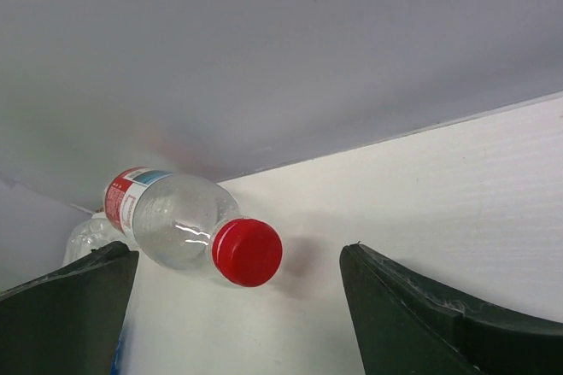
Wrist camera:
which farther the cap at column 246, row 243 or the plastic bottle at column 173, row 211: The plastic bottle.
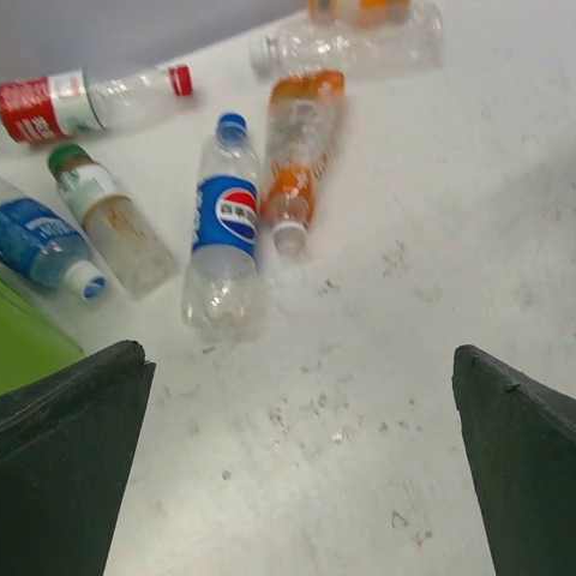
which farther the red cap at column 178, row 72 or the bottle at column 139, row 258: The red cap.
